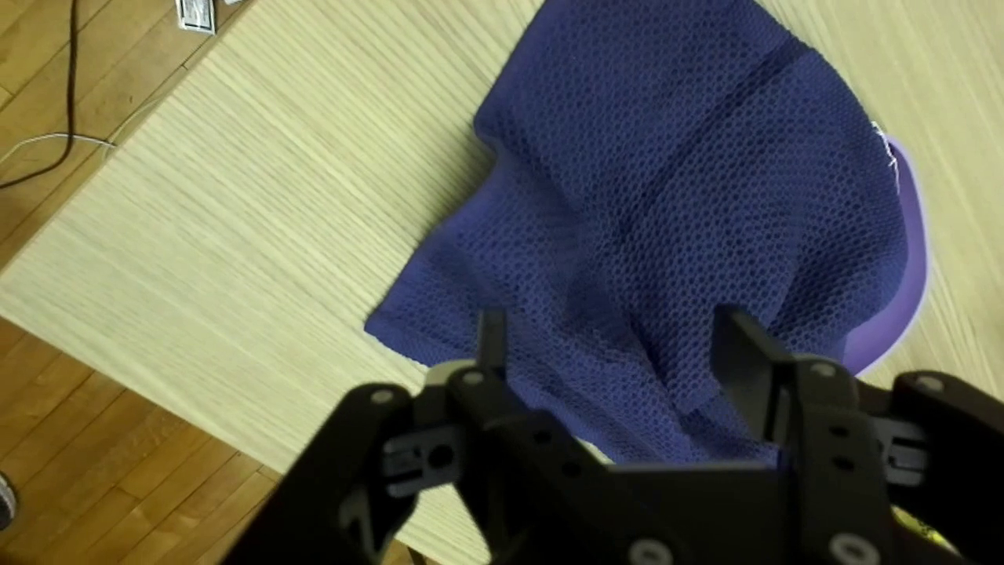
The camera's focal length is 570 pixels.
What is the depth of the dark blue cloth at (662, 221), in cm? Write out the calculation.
True size ≈ 24.6 cm
Endpoints: (474, 123), (857, 324)
Apparent size = √((857 − 474)² + (324 − 123)²) = 433 px
Depth = focal length × true size / apparent size = 570 × 24.6 / 433 = 32.4 cm
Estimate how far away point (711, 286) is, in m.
0.32
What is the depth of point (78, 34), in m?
0.83
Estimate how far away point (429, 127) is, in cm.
29.1
